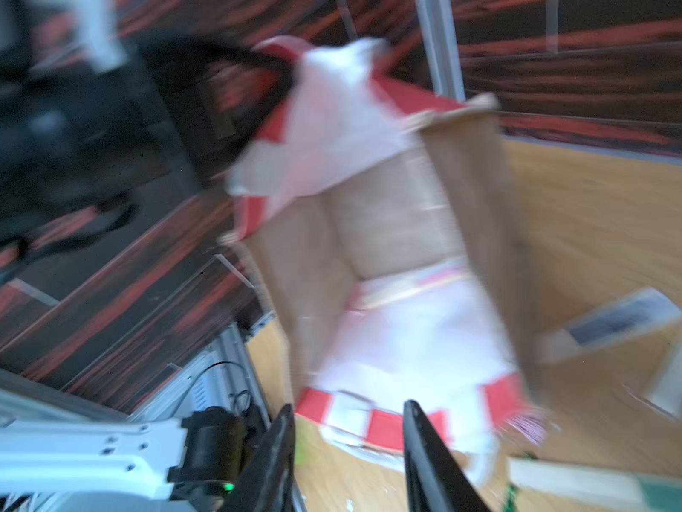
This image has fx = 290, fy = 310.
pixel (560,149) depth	56 cm
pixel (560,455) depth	30 cm
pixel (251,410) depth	49 cm
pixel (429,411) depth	24 cm
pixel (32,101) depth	13 cm
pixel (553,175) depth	53 cm
